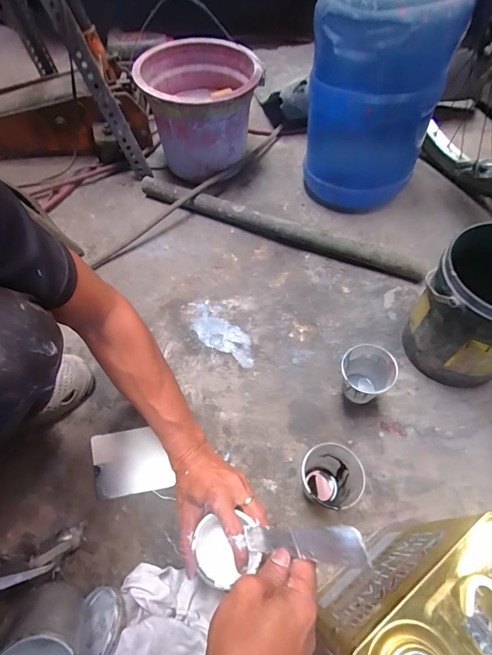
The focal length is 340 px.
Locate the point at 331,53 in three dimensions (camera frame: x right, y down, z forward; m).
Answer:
(0.152, -0.487, 0.612)

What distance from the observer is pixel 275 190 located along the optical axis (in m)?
0.880

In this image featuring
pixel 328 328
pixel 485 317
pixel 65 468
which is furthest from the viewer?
pixel 328 328

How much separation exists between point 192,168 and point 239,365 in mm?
532

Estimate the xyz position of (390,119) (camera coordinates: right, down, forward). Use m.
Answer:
(0.277, -0.398, 0.658)

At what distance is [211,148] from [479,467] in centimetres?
81.5

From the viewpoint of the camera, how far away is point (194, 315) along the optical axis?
67.2cm

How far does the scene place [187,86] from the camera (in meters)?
0.877

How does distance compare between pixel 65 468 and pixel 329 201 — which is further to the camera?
pixel 329 201

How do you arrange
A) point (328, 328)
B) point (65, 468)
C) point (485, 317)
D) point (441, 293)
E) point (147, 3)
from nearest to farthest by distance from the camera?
1. point (485, 317)
2. point (441, 293)
3. point (65, 468)
4. point (328, 328)
5. point (147, 3)

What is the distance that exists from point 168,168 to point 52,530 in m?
0.841

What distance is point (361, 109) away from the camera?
652mm

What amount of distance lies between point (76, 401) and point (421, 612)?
535 mm

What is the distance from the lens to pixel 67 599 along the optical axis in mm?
384

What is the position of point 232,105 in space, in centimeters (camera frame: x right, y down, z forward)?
(-2.8, -46.7, 72.5)

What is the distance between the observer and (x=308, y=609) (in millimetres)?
256

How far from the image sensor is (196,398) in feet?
1.906

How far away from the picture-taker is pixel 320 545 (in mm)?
259

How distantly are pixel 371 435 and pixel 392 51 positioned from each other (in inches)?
24.43

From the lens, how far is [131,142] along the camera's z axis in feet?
2.742

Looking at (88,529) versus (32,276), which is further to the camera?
(88,529)

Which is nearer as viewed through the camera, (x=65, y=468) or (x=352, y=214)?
(x=65, y=468)

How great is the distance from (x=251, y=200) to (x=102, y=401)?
0.588 metres
